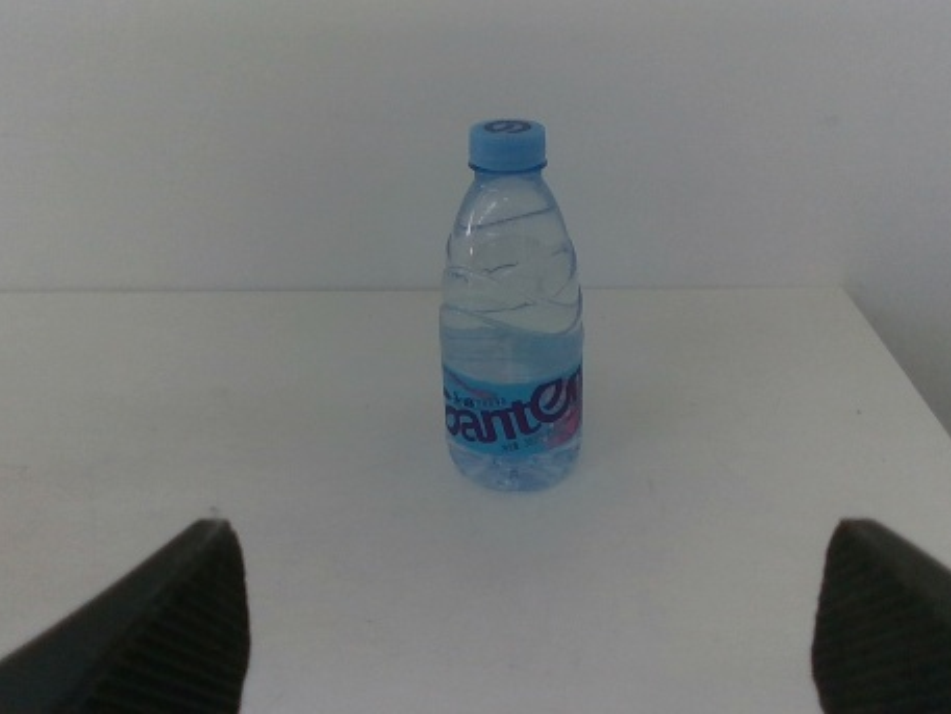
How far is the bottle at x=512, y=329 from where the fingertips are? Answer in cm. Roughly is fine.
29
